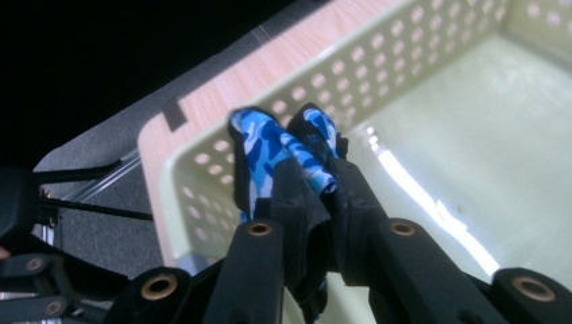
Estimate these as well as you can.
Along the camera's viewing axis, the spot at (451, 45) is 22.0 centimeters out.
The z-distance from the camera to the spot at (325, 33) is 29.7 centimeters.
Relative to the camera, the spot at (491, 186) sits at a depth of 19.0 centimeters.
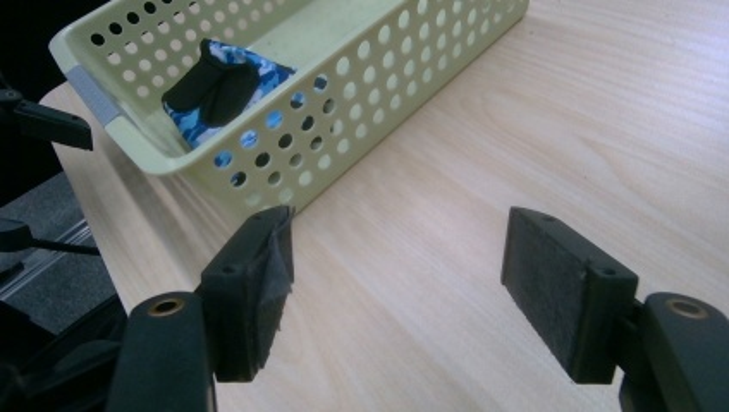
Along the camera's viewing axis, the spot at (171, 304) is 6.7 centimeters out.
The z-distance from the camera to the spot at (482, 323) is 17.2 centimeters.
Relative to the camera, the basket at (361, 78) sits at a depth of 20.0 centimeters.
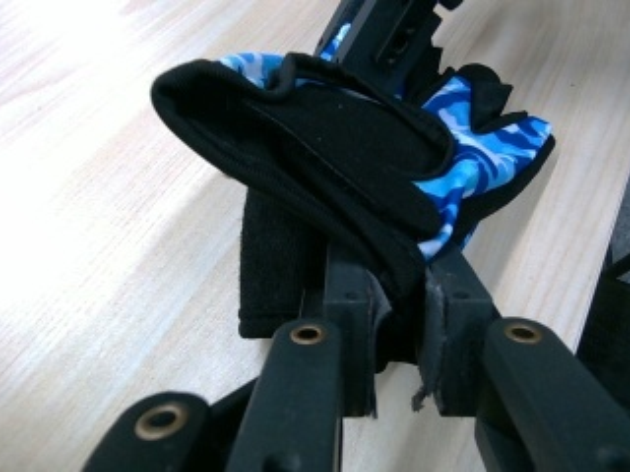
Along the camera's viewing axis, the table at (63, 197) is 17.3 centimeters out.
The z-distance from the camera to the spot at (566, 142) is 15.2 centimeters.
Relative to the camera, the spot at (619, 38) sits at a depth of 17.7 centimeters.
